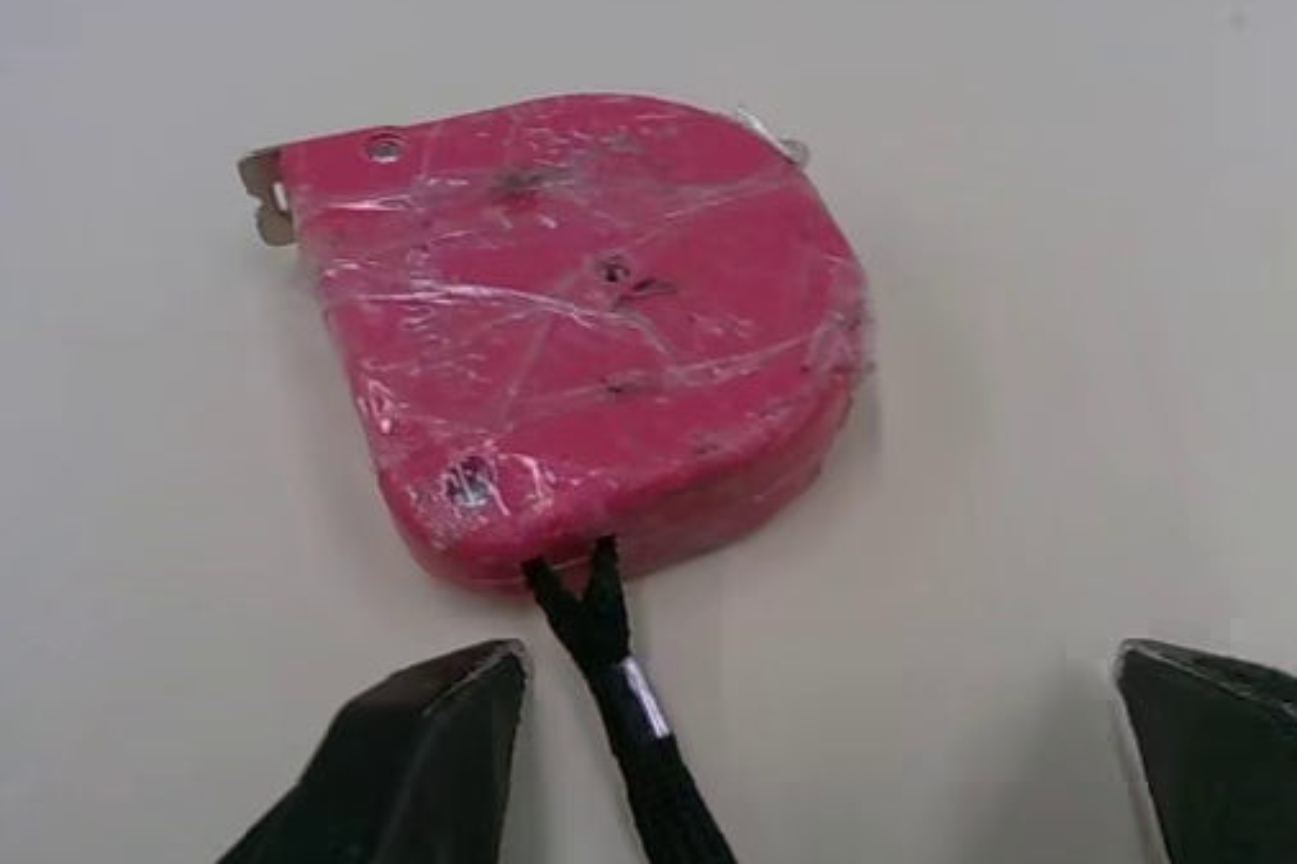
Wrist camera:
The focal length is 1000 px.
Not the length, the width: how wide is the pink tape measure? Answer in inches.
2.2 inches
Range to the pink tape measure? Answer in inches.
4.1 inches
